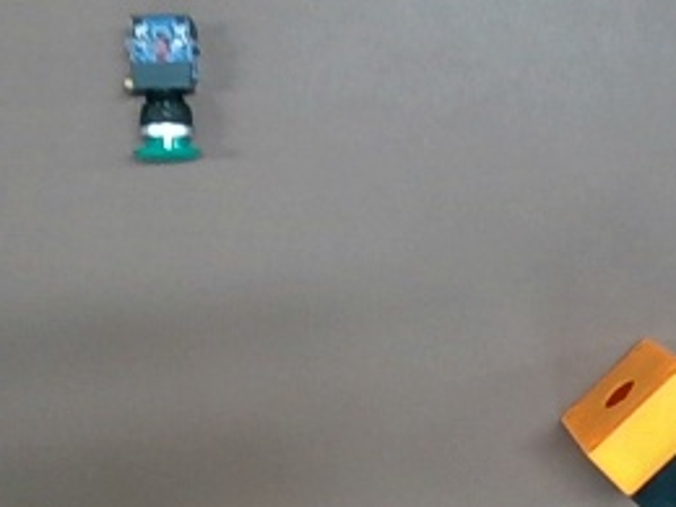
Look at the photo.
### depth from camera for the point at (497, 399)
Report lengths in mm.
607 millimetres.

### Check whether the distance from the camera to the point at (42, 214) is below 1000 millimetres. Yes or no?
Yes.

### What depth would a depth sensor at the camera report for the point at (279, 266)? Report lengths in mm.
598 millimetres.

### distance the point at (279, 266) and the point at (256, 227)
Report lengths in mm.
27 millimetres.

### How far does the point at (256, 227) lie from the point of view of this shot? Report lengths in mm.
595 millimetres.

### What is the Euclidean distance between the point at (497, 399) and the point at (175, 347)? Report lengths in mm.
197 millimetres.

